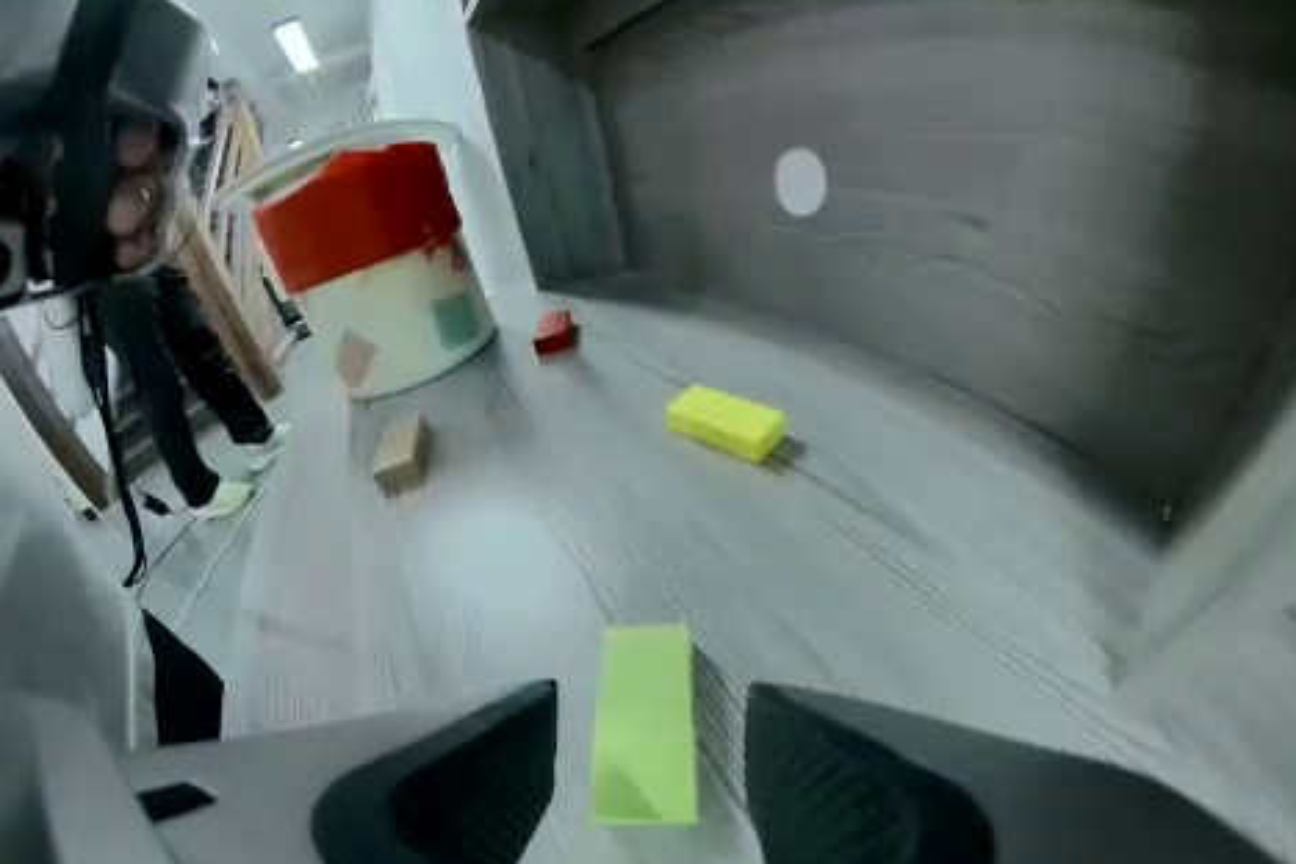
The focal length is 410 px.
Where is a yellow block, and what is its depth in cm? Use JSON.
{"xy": [729, 419], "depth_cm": 21.7}
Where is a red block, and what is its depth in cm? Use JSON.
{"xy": [558, 330], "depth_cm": 35.1}
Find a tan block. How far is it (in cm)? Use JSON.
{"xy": [405, 455], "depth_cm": 24.1}
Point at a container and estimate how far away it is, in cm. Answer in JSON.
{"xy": [364, 214], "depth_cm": 25.4}
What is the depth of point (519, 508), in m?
0.212
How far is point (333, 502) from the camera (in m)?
0.242
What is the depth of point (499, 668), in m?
0.147
